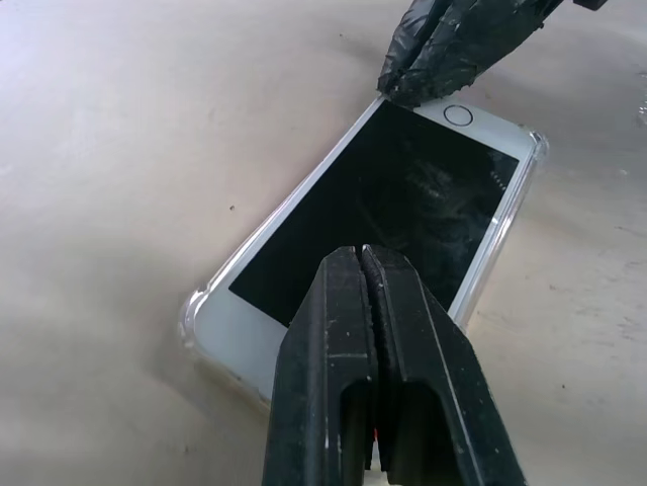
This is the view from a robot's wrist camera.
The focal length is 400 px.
What's the depth to the white smartphone at <403, 218>, in centimetres? Digits only.
12.0
Say whether the surface at <421, 47> is located less than 6 centimeters from the camera that shot this.
no
Let me know the depth of the surface at <351, 337>. In centimetres, please. Digits only.
6.2
Give me the range from the camera to the surface at <529, 376>. In centimetres, please. Digits only.
10.4
How far away does the surface at <527, 239> sit from the point where this was shot, in centimetres? Digits only.
12.7
How far back from the lens is the surface at <152, 309>, in centimetres? Digits only.
10.3
What depth would a depth sensor at the camera report for the surface at <336, 183>, in centimetres? Digits only.
12.6
